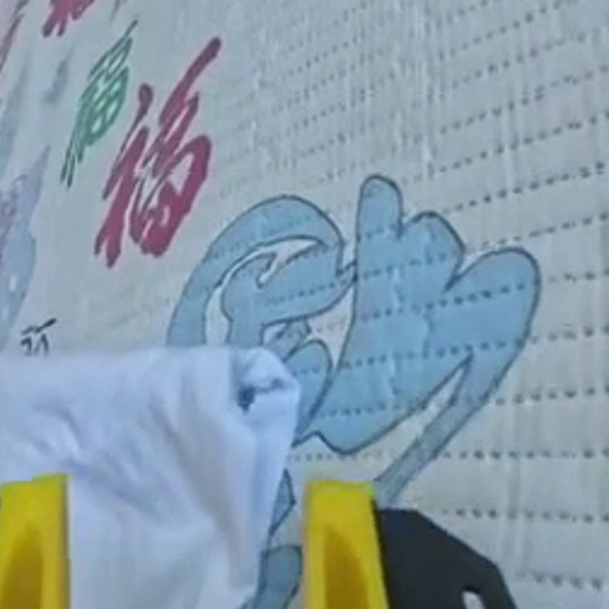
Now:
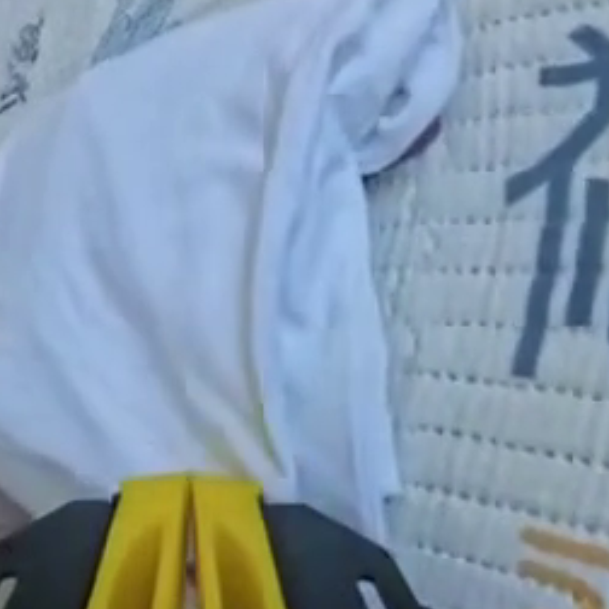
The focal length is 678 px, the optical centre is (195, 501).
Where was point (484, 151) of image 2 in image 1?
out of view
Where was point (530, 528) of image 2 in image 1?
out of view
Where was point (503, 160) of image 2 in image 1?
out of view
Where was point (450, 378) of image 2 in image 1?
out of view
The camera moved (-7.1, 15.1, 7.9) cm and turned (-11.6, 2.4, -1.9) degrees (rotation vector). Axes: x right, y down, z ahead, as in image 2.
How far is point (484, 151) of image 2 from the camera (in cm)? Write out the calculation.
In image 1: out of view, so can't triangulate
Depth ≈ 13.8 cm
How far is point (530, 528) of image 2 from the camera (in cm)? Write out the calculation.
In image 1: out of view, so can't triangulate
Depth ≈ 12.8 cm
